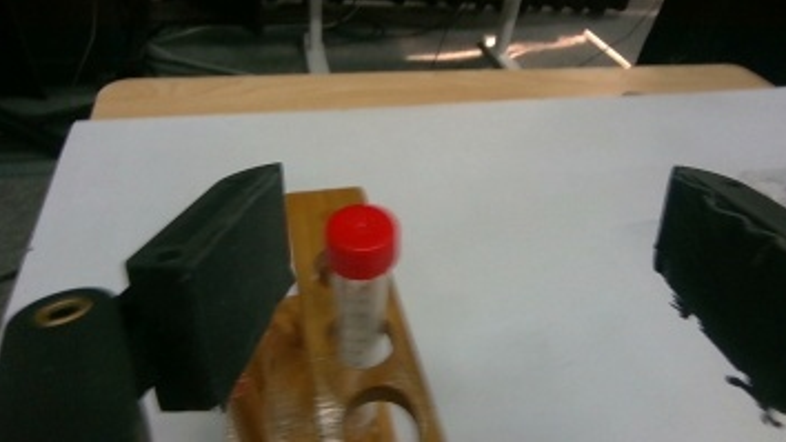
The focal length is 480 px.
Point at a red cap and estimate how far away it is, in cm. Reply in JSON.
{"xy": [360, 225], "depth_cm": 13.5}
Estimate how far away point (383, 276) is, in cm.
13.7
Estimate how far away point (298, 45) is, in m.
1.829
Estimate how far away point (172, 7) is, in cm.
181.4
